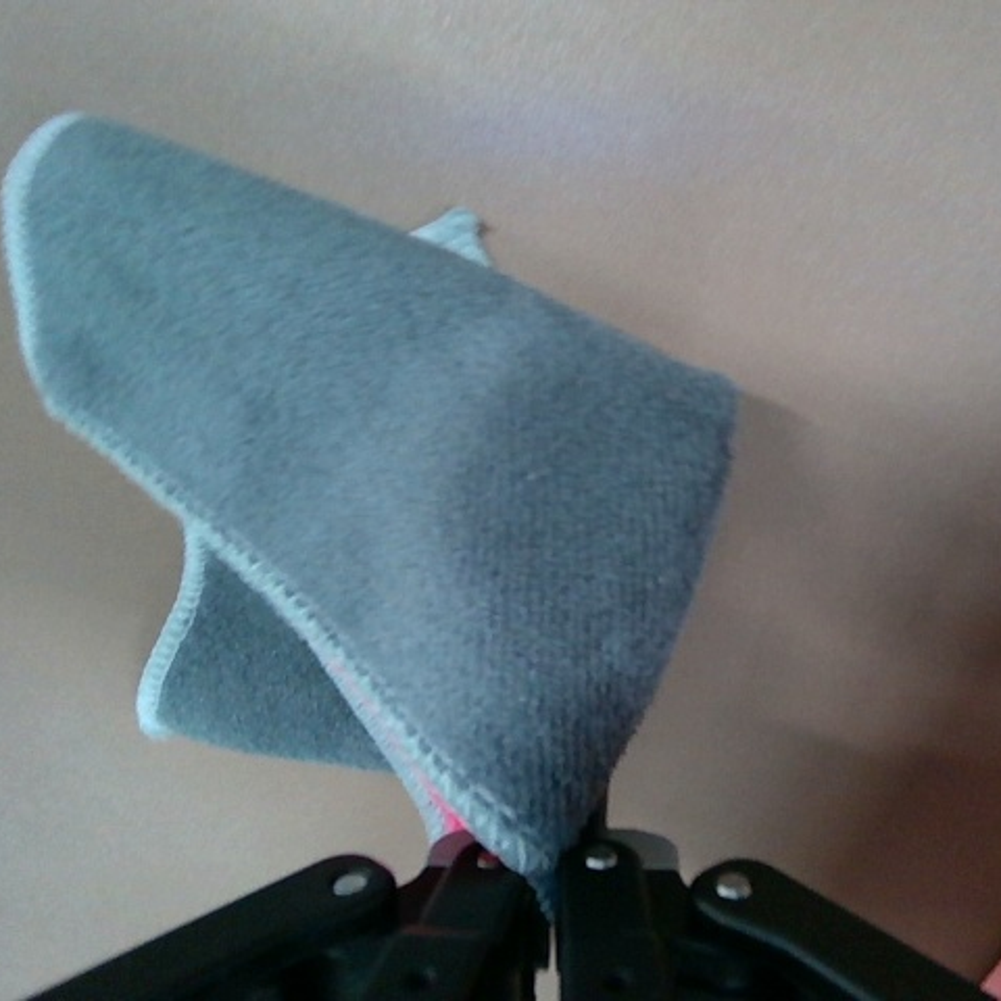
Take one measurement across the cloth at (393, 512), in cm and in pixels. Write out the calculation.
Actual size ~ 13.4 cm
Opposite edges: (24, 349), (674, 637)
Size in the image = sqrt((674 - 24)**2 + (637 - 349)**2) = 711 px
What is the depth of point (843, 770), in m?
0.20
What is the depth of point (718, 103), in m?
0.15
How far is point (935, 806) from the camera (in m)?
0.20
